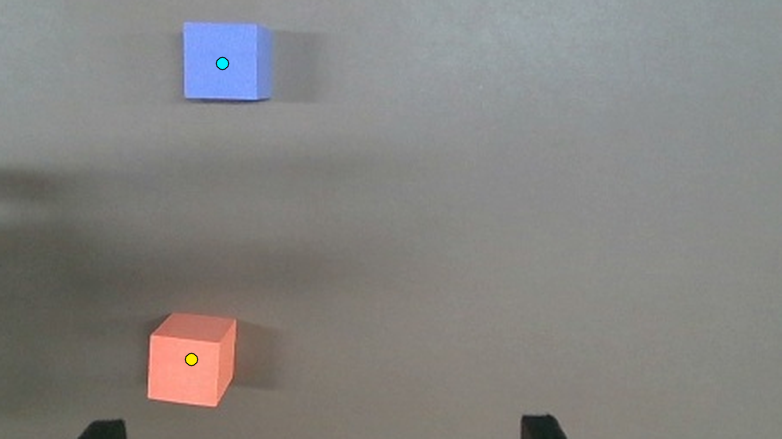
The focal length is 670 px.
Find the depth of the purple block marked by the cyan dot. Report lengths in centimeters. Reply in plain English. Roughly 53.0 cm.
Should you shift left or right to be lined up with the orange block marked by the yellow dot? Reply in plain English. From what I can see, left.
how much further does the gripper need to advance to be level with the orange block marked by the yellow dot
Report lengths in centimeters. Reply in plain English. 40.0 cm ahead.
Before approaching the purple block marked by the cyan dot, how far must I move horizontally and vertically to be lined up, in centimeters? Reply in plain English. The move is 10.2 cm left and 11.5 cm up.
